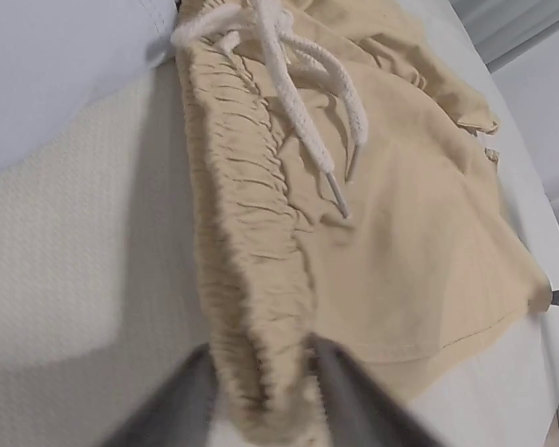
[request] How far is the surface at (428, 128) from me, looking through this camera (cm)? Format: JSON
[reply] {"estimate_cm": 24}
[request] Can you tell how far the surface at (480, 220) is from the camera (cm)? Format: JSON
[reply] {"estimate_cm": 27}
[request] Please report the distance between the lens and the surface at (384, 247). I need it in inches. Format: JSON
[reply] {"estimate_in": 6}
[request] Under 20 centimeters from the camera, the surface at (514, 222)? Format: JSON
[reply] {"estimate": false}
